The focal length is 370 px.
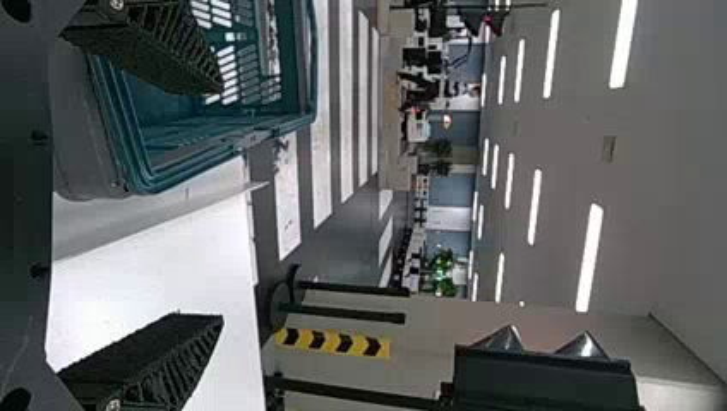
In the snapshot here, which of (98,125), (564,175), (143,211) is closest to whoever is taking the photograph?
(98,125)

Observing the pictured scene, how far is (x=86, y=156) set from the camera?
7.31 inches

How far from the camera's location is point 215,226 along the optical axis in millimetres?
530

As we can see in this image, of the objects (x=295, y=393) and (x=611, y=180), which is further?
(x=611, y=180)

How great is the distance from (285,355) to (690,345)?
2653 millimetres

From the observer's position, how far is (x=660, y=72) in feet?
9.32

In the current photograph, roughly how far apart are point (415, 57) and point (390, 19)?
2.71 meters

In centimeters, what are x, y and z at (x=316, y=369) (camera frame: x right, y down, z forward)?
(-32.9, 115.3, 257.9)

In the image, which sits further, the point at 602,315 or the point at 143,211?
the point at 602,315

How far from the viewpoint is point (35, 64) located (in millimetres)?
119

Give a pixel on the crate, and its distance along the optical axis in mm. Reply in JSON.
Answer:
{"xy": [192, 160], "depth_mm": 248}

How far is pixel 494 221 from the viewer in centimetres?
966.1

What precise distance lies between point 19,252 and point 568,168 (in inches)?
210.73

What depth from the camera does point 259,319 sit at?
7.701 ft

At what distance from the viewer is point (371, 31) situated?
5.29 meters

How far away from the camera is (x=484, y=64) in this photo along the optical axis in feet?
38.13

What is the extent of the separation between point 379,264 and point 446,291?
153.48 inches

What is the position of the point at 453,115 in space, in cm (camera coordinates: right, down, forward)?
(293.5, -289.0, 1214.7)
